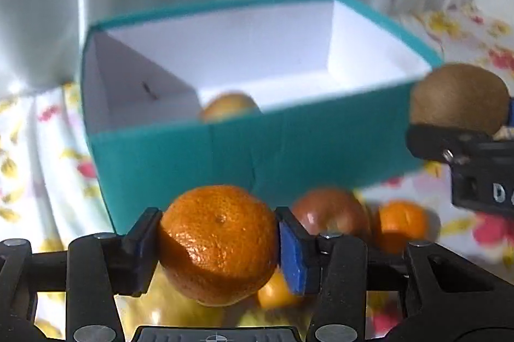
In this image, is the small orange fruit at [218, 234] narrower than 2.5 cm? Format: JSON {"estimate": false}
